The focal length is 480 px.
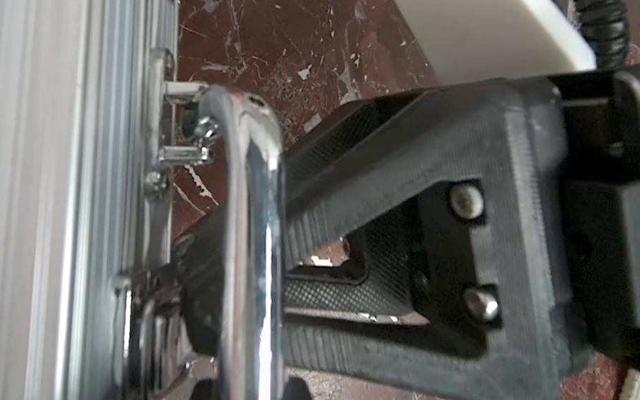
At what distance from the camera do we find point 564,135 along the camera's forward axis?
112 mm

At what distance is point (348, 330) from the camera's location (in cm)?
11.2

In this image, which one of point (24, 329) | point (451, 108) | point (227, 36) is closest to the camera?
point (24, 329)

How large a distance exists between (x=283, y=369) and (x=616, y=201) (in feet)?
0.23

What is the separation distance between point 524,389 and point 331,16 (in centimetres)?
20.2

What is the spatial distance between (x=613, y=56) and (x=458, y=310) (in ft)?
0.23

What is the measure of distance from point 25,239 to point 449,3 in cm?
12.1

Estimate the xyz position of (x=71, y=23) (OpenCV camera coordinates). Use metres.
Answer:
(-0.043, -0.029, 0.075)

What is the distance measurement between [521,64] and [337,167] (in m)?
0.06

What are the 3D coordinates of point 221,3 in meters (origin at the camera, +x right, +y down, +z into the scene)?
(-0.051, -0.095, 0.232)

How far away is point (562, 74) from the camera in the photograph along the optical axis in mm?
122

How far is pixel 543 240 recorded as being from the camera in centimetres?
11.1

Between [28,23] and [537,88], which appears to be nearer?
[28,23]

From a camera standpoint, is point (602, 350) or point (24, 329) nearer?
point (24, 329)

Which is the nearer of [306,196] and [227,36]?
[306,196]

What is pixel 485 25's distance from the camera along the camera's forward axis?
0.440 ft

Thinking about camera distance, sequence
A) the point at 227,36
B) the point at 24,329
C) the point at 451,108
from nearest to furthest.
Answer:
the point at 24,329 → the point at 451,108 → the point at 227,36

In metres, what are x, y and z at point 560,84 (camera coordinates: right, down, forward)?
(0.057, -0.027, 0.122)

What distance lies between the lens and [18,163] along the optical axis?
0.239 feet

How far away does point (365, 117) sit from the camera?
0.495ft

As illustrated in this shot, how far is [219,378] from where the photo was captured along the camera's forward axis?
83 millimetres

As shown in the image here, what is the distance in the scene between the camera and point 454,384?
4.46 inches

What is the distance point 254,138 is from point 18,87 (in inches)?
1.66
